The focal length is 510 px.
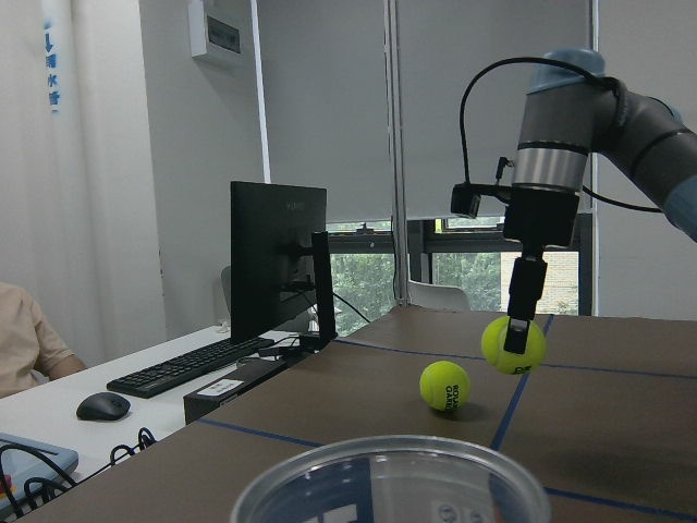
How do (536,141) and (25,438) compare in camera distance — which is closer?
(536,141)

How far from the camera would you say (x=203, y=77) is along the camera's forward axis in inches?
96.96

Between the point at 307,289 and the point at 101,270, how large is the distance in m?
1.517

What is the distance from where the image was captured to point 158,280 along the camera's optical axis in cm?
223.9

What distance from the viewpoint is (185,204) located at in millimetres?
2356

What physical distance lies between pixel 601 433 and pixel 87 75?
241.2 centimetres

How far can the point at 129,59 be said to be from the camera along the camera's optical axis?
215.0 centimetres

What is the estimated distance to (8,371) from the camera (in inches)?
54.17

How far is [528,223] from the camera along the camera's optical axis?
0.514m

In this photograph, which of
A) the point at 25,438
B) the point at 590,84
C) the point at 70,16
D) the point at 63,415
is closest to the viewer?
the point at 590,84

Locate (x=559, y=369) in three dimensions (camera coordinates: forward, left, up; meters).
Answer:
(0.847, -0.353, -0.178)

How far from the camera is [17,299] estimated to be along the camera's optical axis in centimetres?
153.6

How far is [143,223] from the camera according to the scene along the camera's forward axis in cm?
223.2

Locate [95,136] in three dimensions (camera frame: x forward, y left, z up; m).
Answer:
(2.261, 1.134, 0.569)

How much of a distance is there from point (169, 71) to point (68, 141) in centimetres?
54.1

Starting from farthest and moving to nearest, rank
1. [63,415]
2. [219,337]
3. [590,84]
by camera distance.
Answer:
[219,337] → [63,415] → [590,84]

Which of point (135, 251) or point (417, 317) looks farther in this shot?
point (135, 251)

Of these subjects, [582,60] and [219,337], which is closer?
[582,60]

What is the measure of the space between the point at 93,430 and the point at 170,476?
0.453m

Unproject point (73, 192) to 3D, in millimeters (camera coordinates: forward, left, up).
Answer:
(2262, 1232, 320)

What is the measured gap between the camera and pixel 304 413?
722 millimetres

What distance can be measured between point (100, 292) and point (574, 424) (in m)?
2.257

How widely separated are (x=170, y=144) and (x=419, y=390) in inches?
74.56
